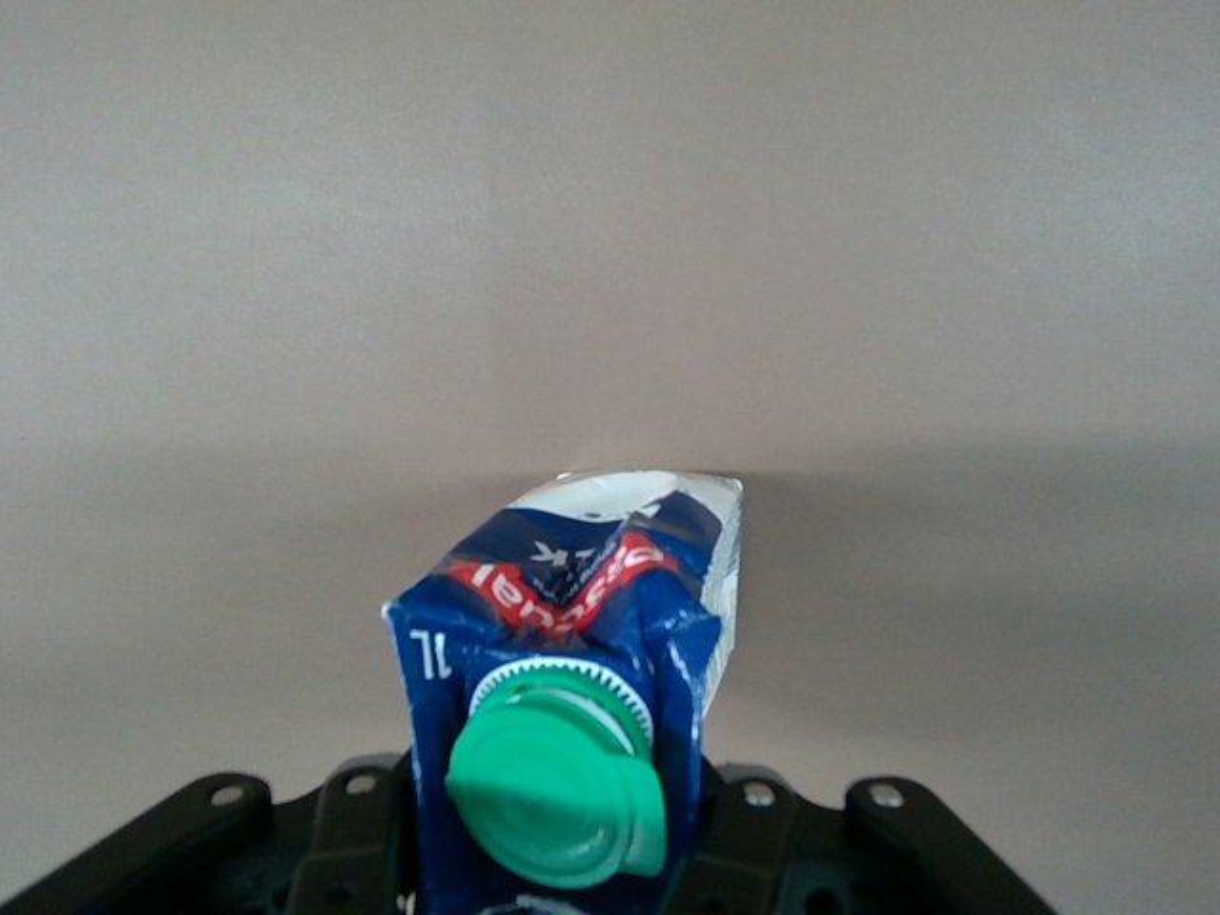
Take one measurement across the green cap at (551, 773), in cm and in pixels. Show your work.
Physical size ≈ 2.9 cm
Edges: (449, 790), (649, 758)
Size in the image = √((649 − 449)² + (790 − 758)²) = 203 px
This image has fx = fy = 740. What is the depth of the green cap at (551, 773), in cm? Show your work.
Depth = focal length × physical size / size in the image = 740 × 2.9 / 203 = 10.6 cm
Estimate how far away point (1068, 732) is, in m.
0.299
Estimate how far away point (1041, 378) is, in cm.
27.4
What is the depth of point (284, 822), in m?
0.107
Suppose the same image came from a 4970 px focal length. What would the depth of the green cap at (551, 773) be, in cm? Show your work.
Depth = focal length × physical size / size in the image = 4970 × 2.9 / 203 = 71.0 cm
